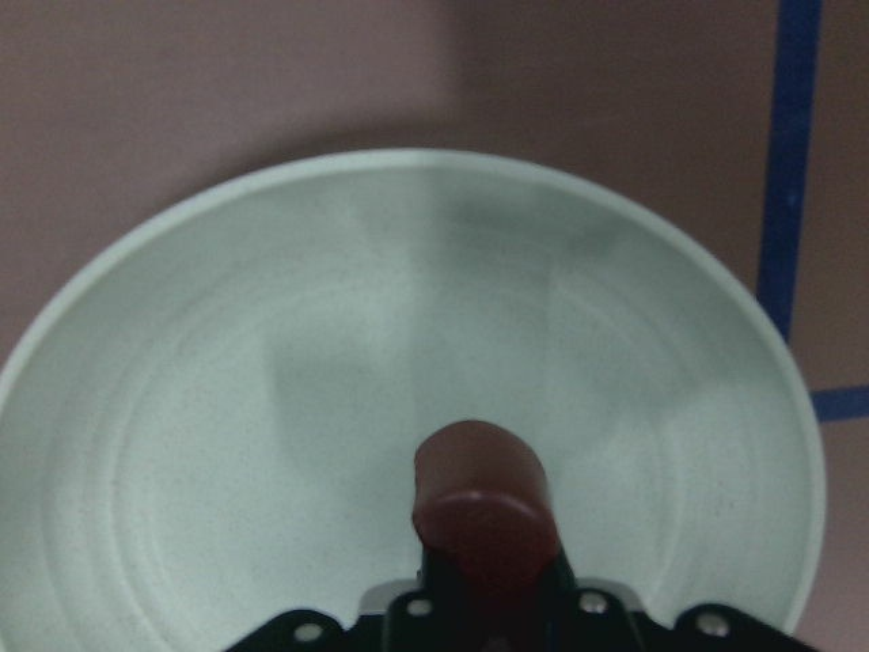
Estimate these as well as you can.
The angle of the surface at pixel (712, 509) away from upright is 56°.
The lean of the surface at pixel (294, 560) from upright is 89°.
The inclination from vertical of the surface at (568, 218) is 42°.
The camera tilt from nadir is 19°.
